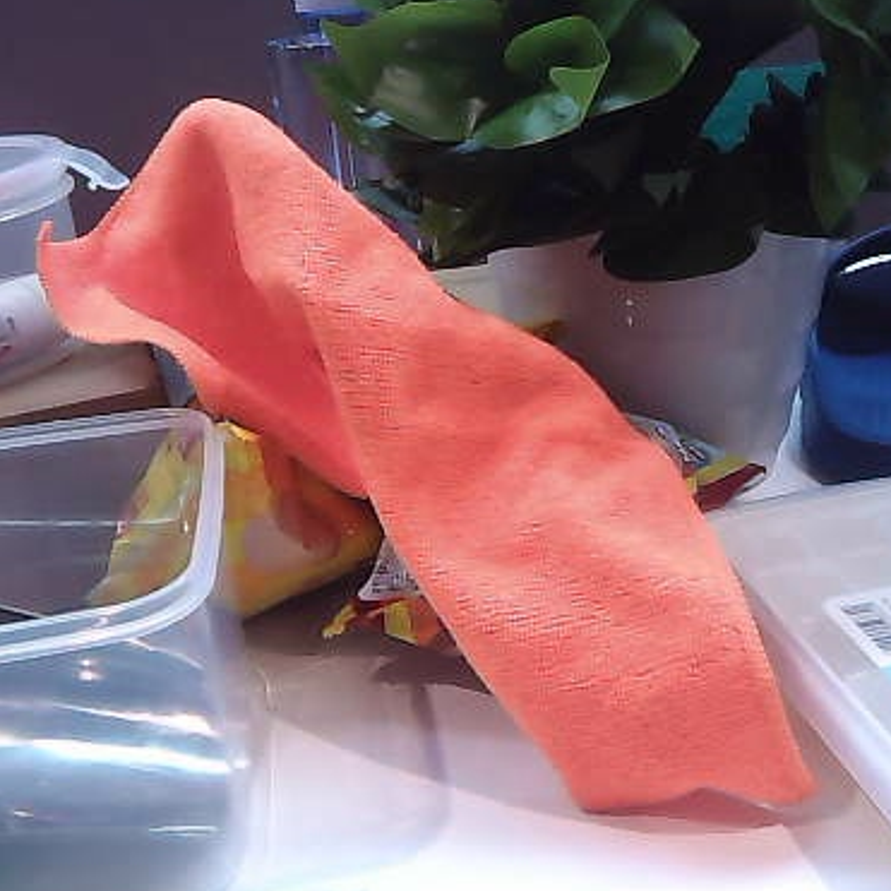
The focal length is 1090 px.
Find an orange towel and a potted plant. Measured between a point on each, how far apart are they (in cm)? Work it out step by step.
Orange towel: at (553, 536), depth ≈ 32.9 cm
Potted plant: at (548, 92), depth ≈ 33.8 cm
Difference in the image plane ≈ 13.7 cm
Depth difference = 33.8 - 32.9 = 0.9 cm
Distance = √(difference in the image plane² + depth difference²) = √(13.7² + 0.9²) = 13.7 cm
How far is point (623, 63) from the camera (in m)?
0.338
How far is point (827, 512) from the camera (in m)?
0.411
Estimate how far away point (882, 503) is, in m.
0.413
